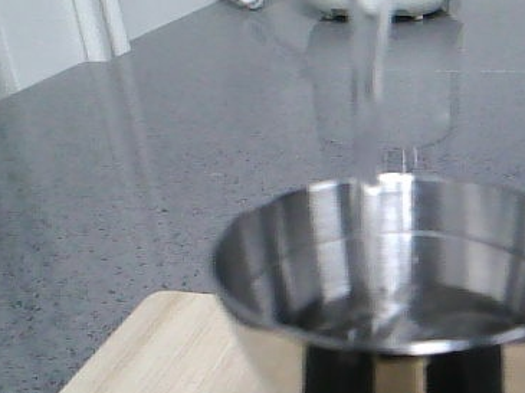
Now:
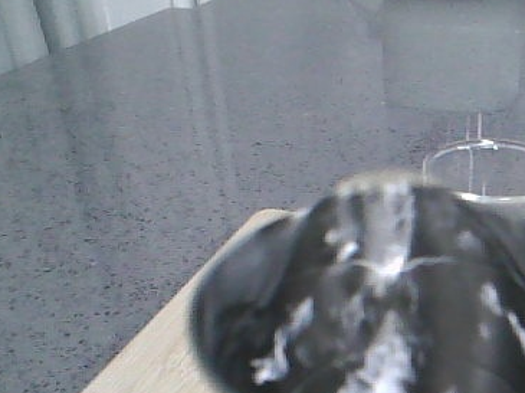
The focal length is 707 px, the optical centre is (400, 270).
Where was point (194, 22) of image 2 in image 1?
[112, 76]
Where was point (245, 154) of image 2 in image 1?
[152, 223]
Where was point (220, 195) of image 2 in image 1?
[122, 271]
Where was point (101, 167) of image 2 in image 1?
out of view
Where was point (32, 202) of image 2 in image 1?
out of view
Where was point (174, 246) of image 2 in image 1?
[68, 336]
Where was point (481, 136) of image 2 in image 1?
hidden
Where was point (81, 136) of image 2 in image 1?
out of view
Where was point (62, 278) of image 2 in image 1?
out of view
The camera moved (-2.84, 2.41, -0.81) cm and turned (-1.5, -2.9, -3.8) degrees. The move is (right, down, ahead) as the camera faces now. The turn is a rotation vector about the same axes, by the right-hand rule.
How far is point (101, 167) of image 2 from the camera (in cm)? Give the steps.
Match in image 1: out of view, so can't triangulate
Depth ≈ 43.0 cm
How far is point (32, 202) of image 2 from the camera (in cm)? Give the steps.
Match in image 1: out of view, so can't triangulate
Depth ≈ 39.0 cm
